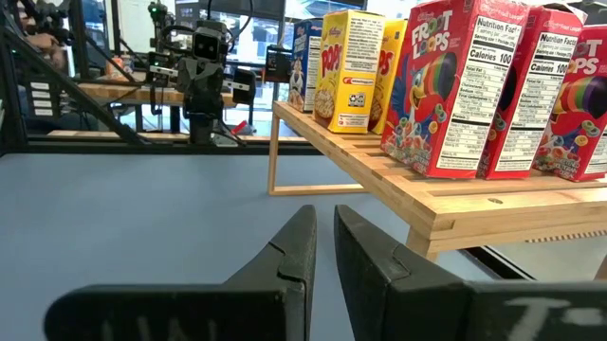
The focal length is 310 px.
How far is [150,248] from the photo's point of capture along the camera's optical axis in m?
0.39

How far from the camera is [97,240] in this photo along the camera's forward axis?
39.1cm

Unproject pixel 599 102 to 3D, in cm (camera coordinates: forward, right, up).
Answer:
(22.9, 22.4, 4.9)

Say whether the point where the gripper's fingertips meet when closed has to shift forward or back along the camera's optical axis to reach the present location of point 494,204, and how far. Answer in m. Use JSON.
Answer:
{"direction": "forward", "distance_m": 0.076}

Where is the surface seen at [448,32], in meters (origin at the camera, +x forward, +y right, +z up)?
(0.198, 0.096, 0.088)

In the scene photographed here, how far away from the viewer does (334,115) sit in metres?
0.31

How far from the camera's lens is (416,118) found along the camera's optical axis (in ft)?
0.73

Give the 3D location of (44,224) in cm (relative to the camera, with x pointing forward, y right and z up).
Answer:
(41.1, -34.7, -7.6)

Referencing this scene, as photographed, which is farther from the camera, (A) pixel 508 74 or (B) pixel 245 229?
(B) pixel 245 229

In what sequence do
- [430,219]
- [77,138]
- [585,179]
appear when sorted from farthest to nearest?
[77,138], [585,179], [430,219]

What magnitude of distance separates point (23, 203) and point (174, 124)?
41.0 cm

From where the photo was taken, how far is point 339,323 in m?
0.29

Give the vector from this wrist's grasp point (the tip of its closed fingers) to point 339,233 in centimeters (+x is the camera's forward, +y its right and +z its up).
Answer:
(-1.6, 0.1, -0.1)

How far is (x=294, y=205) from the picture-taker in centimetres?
55.1

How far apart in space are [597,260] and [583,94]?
15.72 inches

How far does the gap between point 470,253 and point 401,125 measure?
33.2cm

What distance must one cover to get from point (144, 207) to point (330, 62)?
1.191ft

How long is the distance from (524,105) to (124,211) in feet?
1.65

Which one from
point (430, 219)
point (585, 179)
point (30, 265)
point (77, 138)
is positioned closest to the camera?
point (430, 219)

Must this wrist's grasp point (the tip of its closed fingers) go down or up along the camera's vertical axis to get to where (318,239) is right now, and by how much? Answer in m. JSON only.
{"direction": "down", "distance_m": 0.079}

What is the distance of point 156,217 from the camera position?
1.504 ft

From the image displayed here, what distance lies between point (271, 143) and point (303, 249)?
0.46m

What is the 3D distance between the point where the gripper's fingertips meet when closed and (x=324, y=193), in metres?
0.50

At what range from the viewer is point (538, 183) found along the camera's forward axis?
23.4 centimetres

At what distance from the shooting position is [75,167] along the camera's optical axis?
0.59 meters

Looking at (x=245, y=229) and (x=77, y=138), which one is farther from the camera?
(x=77, y=138)

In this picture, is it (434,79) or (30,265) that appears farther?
(30,265)
